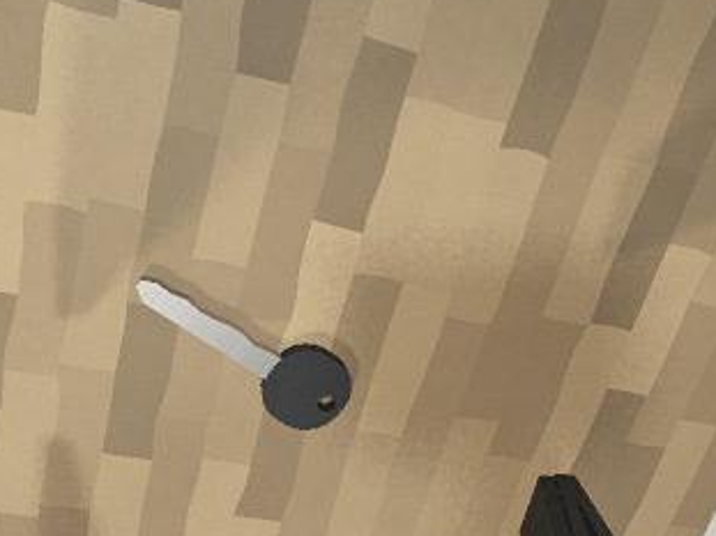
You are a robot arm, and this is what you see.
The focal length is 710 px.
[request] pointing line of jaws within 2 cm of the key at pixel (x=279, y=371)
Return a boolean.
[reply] true
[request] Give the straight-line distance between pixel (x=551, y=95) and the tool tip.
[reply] Close to 9.7 cm.
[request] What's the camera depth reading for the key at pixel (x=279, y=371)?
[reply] 15.4 cm.
